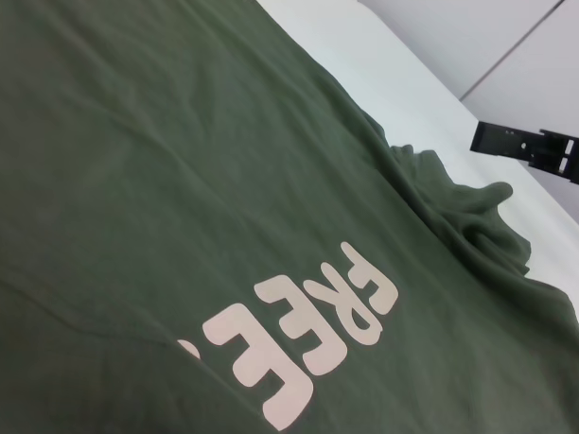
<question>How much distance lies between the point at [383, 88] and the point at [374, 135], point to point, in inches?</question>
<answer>6.8 inches</answer>
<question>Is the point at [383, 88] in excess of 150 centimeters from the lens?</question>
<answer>nope</answer>
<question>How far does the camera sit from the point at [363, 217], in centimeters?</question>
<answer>39.0 centimeters</answer>
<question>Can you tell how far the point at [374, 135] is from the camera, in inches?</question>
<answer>18.5 inches</answer>
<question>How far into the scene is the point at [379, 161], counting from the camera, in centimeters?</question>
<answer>46.1 centimeters</answer>
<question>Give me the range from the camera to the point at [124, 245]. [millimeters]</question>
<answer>240 millimeters</answer>
